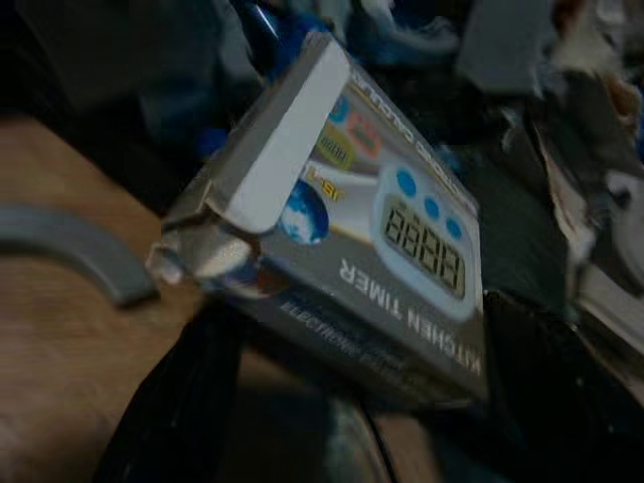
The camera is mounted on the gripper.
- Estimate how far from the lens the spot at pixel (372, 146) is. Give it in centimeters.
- approx. 10.4 centimeters
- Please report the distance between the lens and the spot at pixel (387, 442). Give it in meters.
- approx. 0.116 meters
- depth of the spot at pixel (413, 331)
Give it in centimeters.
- approx. 8.6 centimeters
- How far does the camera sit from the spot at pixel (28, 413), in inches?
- approx. 3.3 inches
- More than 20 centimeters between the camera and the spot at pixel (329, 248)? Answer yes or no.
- no
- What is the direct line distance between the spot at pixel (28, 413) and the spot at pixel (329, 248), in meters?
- approx. 0.071 meters
